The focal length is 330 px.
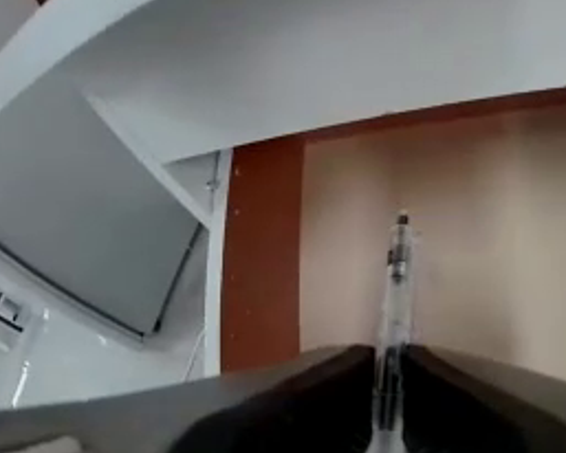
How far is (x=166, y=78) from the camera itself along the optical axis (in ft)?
0.48

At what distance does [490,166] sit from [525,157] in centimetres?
3.3

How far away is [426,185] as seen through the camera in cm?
26.6

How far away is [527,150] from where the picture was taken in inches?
8.82

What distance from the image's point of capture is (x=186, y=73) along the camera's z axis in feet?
0.47

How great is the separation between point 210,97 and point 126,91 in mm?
46

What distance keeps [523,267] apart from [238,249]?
216 mm

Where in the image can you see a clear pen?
(393, 282)

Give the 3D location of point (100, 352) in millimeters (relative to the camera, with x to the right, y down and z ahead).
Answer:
(-577, 390, 1022)

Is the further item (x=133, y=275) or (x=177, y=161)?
(x=133, y=275)

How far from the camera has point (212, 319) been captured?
0.721ft

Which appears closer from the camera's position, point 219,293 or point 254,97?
point 254,97

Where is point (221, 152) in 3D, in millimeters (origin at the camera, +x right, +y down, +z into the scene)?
(-45, -52, 243)

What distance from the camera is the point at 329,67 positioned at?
0.12 m

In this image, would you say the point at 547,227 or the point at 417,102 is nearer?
the point at 417,102

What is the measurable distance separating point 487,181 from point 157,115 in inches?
9.70

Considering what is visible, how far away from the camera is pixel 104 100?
169 mm

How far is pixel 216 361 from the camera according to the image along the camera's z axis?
0.700 feet

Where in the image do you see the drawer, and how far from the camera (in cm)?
(518, 236), 22.0 cm
